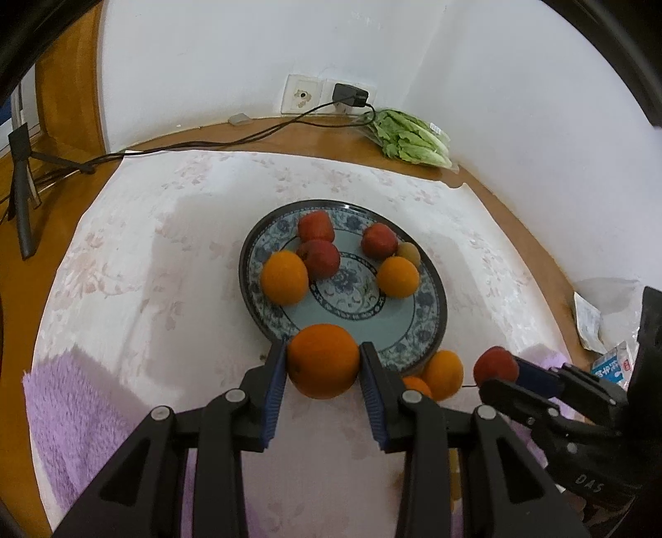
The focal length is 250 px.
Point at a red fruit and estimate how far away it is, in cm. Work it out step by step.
Pixel: (320, 256)
Endpoints: (311, 240), (330, 277)
Apparent size = √((330 − 311)² + (277 − 240)²) = 42 px
Physical size ≈ 3.1 cm
Depth = focal length × physical size / apparent size = 250 × 3.1 / 42 = 18.5 cm
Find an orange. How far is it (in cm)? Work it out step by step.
Pixel: (322, 355)
Endpoints: (287, 361), (359, 361)
Apparent size = 359 − 287 = 72 px
Physical size ≈ 3.2 cm
Depth = focal length × physical size / apparent size = 250 × 3.2 / 72 = 11.1 cm
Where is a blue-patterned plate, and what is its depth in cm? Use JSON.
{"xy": [405, 329], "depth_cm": 19.4}
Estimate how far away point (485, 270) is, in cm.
28.6
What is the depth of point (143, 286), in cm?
16.0
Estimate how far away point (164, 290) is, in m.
0.16
